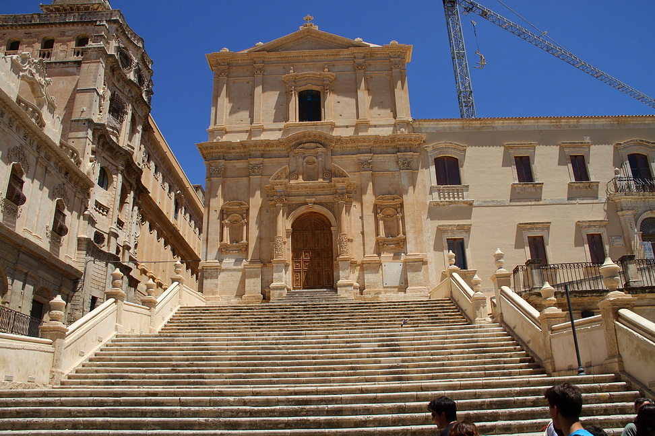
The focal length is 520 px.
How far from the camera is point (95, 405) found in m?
9.34

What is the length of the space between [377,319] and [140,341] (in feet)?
23.1

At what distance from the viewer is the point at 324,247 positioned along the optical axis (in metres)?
23.5

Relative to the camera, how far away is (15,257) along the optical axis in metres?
19.8

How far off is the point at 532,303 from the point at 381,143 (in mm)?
10121

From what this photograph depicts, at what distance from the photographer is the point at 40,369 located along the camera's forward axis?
11242 mm

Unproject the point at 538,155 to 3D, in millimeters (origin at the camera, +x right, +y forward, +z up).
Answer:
(10115, 24875, 3017)

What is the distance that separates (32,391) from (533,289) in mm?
16646

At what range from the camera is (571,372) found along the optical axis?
10.6m

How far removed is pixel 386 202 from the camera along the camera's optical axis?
2380cm

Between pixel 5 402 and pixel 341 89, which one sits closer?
pixel 5 402

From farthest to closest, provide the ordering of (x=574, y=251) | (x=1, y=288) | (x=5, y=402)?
(x=574, y=251)
(x=1, y=288)
(x=5, y=402)

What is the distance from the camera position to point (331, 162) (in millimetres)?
24609

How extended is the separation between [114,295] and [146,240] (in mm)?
18958

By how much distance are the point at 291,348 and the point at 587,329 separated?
6746 mm

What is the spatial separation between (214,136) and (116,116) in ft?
27.2

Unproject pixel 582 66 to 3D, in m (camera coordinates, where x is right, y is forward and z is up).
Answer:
(28.34, 57.72, 16.88)

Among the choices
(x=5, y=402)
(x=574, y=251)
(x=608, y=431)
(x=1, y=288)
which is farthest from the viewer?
(x=574, y=251)

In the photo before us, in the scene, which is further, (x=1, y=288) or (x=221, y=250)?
(x=221, y=250)

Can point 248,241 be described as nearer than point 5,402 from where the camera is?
No

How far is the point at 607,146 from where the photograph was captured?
2512cm

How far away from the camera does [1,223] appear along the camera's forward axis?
1842 cm

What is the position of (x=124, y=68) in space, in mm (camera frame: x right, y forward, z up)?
(-12361, 31609, 9081)
